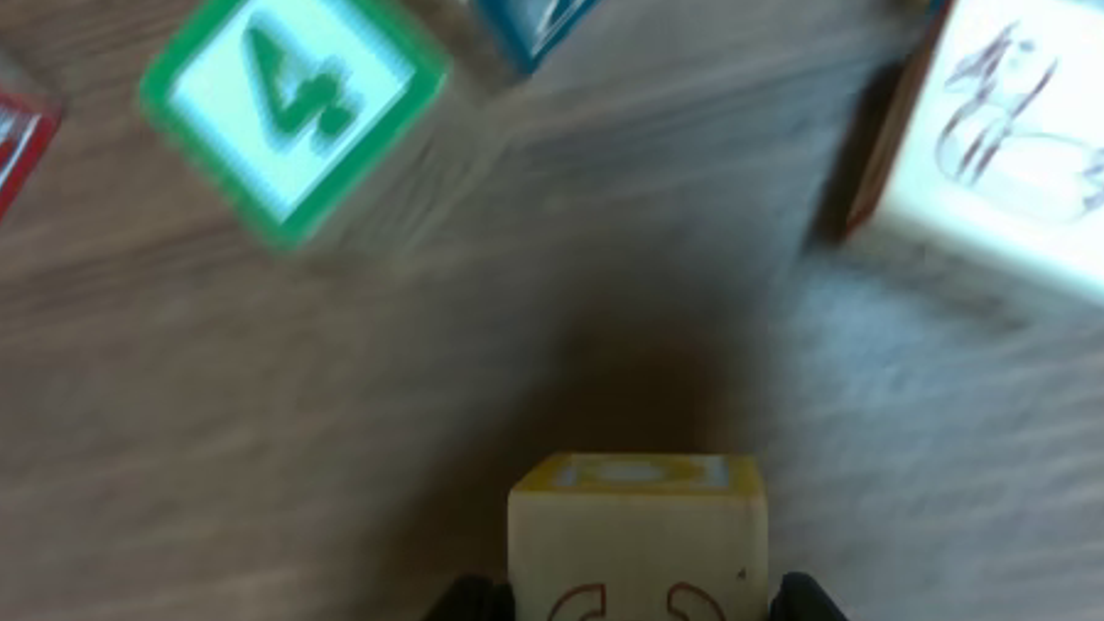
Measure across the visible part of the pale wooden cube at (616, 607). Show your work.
True size ≈ 2.6 cm
Edge pixels: (518, 607), (766, 607)
Size in the image = 766 - 518 = 248 px
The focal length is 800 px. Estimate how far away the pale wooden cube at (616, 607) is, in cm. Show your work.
Depth = focal length * true size / size in the image = 800 * 2.6 / 248 = 8.4 cm
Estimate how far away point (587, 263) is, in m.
0.121
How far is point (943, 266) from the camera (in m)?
0.101
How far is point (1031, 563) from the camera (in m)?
0.113
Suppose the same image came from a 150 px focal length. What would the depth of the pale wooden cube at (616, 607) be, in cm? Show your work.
Depth = focal length * true size / size in the image = 150 * 2.6 / 248 = 1.6 cm
